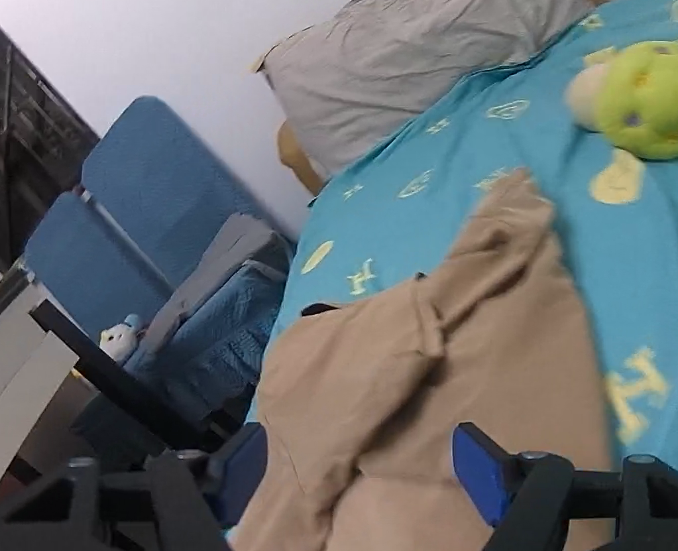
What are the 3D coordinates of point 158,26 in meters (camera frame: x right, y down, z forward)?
(-0.477, -0.663, 1.129)

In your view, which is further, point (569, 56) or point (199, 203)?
point (199, 203)

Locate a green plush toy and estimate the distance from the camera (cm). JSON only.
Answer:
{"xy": [658, 101], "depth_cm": 34.1}

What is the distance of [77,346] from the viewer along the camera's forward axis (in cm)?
77.3

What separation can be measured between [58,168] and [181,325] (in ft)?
2.886

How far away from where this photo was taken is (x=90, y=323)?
1480 mm

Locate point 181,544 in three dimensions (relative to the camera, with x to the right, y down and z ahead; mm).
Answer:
(-23, 38, 61)

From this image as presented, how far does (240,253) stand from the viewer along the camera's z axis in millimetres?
1112

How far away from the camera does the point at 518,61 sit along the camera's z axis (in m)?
0.828

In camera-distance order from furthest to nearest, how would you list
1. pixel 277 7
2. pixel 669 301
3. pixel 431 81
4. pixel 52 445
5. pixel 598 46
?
pixel 52 445 → pixel 277 7 → pixel 431 81 → pixel 598 46 → pixel 669 301

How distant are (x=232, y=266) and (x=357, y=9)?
0.617 m

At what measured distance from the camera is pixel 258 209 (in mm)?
1350

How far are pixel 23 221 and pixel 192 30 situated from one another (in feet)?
3.364

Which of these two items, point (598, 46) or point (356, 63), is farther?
point (356, 63)

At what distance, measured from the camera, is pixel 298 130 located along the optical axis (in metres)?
1.041

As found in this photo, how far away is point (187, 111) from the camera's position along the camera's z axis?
4.096 feet

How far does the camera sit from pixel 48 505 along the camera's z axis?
72mm

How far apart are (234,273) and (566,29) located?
846 mm
